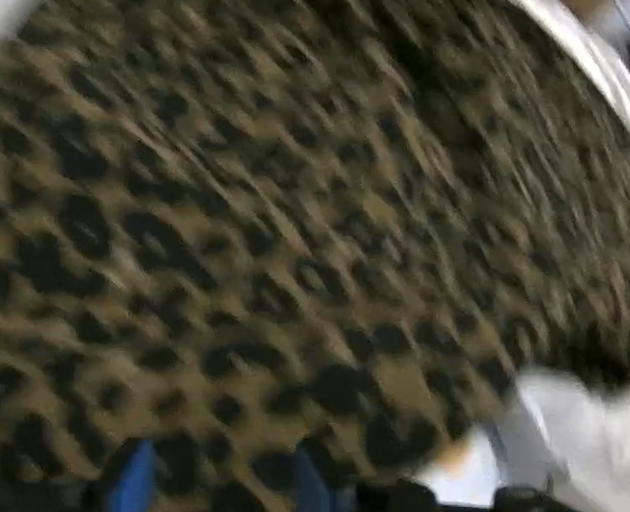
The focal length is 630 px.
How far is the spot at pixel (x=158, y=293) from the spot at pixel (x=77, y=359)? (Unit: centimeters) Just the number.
4.6
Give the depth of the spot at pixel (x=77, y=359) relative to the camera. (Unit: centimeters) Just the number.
18.9
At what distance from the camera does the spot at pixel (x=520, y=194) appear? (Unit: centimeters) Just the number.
32.8
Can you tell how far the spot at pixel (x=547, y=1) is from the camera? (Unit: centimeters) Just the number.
55.5
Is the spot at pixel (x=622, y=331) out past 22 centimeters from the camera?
yes
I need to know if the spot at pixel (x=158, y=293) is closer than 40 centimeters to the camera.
yes
